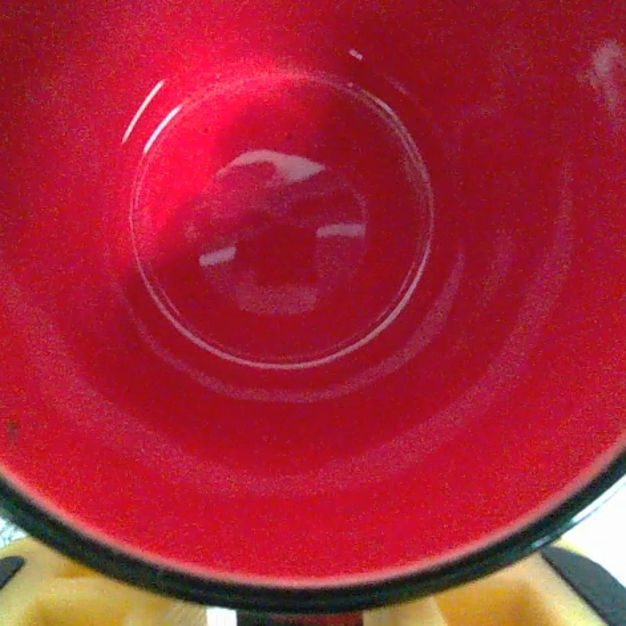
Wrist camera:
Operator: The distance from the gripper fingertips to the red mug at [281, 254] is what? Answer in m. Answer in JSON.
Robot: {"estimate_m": 0.055}
